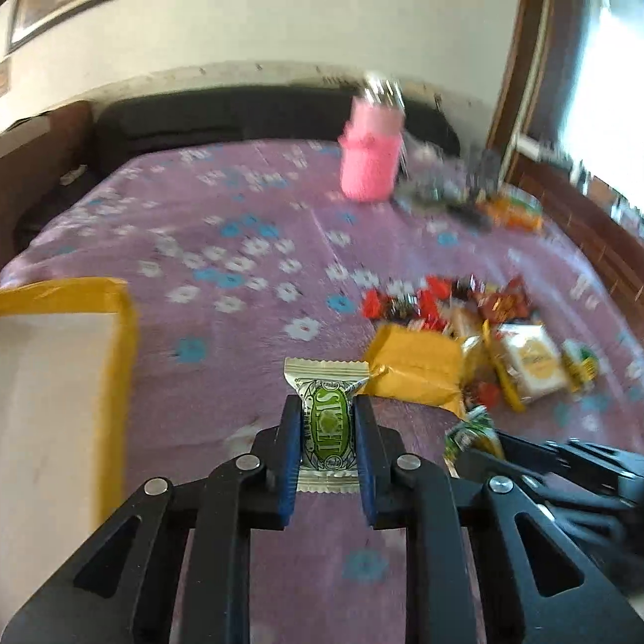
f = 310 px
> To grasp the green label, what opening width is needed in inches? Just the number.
0.5
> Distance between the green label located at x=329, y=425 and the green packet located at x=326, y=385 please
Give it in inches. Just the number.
0.6
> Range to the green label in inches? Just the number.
4.1
